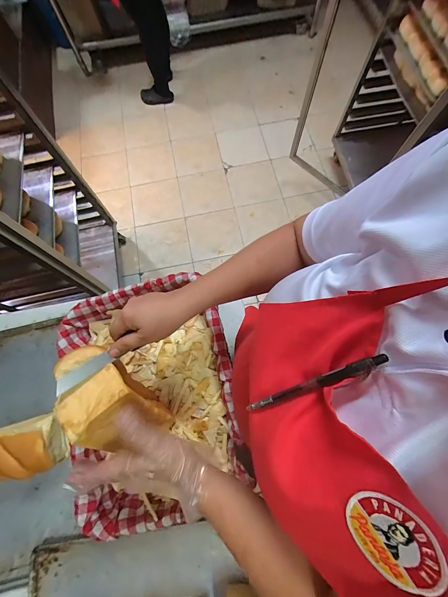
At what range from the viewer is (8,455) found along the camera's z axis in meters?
0.431

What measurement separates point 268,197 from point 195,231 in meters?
0.482

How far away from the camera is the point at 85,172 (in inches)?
65.74

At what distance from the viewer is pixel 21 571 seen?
45.6 cm

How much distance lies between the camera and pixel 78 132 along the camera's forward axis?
154.2cm

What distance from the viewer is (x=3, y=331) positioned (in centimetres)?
57.0

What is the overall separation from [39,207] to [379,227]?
3.556ft

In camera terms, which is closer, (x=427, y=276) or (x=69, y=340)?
(x=427, y=276)

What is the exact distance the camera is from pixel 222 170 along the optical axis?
1.574 m

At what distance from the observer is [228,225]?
147.9 cm

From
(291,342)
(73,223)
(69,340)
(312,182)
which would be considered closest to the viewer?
(291,342)

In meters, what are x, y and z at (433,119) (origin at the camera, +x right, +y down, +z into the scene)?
(0.661, -0.565, 0.807)

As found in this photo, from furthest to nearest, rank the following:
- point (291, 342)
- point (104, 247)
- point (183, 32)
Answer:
point (183, 32) > point (104, 247) > point (291, 342)

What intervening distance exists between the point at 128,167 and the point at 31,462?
64.19 inches

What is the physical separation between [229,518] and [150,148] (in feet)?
5.738

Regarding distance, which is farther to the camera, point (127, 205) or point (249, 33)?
point (249, 33)

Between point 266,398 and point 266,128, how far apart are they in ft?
6.355

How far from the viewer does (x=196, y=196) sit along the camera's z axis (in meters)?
1.650

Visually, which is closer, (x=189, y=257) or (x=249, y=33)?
(x=189, y=257)

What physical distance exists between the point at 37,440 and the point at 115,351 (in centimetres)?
27.0

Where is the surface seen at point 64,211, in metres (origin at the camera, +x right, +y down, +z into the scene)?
(-0.652, -0.355, 1.047)

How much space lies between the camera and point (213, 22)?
1780mm

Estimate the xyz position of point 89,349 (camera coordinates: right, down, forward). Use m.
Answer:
(-0.188, 0.071, 0.356)
